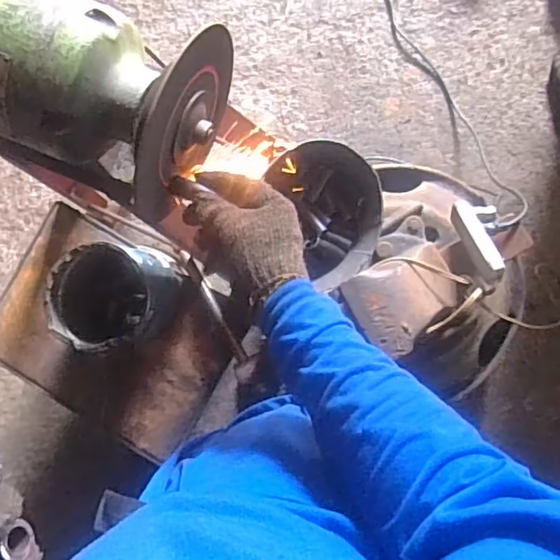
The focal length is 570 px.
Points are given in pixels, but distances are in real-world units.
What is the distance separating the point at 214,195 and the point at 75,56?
177 mm

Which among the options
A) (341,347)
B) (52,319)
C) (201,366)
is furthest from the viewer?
(201,366)

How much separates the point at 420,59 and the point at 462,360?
76.5 cm

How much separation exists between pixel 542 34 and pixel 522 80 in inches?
5.48

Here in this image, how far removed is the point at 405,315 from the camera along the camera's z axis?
0.792 m

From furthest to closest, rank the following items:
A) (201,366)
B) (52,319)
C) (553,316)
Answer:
(553,316)
(201,366)
(52,319)

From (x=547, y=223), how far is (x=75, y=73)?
49.21 inches

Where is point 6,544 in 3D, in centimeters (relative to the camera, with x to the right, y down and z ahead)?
(-13.9, 13.4, 29.8)

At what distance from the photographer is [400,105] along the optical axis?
1.403m

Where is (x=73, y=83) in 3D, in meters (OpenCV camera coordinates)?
(-0.187, -0.178, 0.496)

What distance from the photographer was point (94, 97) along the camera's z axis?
51.5 centimetres

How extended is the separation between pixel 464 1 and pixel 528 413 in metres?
1.040

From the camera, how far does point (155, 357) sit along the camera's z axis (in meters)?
1.089

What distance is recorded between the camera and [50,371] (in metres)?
1.074

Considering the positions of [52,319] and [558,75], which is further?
[558,75]

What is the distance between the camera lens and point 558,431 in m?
1.395

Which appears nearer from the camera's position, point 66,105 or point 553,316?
point 66,105

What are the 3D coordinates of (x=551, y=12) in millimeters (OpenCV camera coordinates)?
(687, -676, 1394)

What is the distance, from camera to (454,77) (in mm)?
1400

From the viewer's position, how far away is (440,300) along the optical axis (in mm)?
890

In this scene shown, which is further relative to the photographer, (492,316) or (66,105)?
(492,316)

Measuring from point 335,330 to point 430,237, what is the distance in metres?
0.710

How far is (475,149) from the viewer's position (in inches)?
54.38
